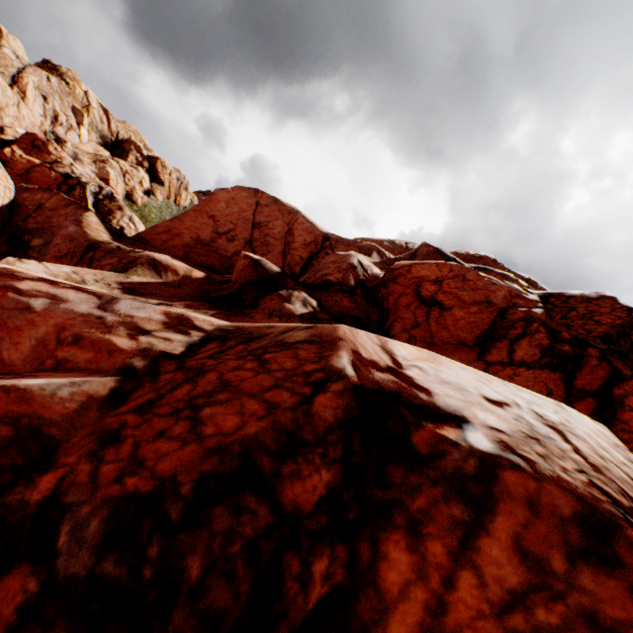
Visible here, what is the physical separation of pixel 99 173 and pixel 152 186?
15.1 meters

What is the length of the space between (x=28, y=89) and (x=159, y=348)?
4181 cm

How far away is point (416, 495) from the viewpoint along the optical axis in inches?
140

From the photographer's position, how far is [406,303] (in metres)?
14.8

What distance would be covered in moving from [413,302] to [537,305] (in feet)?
17.4

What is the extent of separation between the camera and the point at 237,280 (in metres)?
17.2

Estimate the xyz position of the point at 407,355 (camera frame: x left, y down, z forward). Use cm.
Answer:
(-175, 75, 605)

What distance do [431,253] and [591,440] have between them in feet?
72.0

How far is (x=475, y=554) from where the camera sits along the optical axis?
3273 millimetres

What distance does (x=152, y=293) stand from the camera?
1442 centimetres

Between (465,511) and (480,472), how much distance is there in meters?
0.45

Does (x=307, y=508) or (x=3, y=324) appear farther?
(x=3, y=324)

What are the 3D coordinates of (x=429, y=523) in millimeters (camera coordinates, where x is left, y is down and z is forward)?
(-1232, 2254, 3443)

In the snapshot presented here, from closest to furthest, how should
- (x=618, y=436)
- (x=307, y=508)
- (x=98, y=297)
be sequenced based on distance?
(x=307, y=508) < (x=98, y=297) < (x=618, y=436)

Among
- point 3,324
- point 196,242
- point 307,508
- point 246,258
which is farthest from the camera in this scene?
point 196,242

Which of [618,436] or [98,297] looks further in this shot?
[618,436]

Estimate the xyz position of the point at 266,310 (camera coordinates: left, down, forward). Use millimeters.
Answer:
(2140, -275, 13562)

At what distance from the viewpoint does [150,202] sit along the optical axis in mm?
49375

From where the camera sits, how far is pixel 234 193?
1172 inches

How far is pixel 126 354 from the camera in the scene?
5.19 m

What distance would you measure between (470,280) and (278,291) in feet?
28.8

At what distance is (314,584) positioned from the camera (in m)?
3.30

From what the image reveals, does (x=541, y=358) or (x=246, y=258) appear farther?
(x=246, y=258)
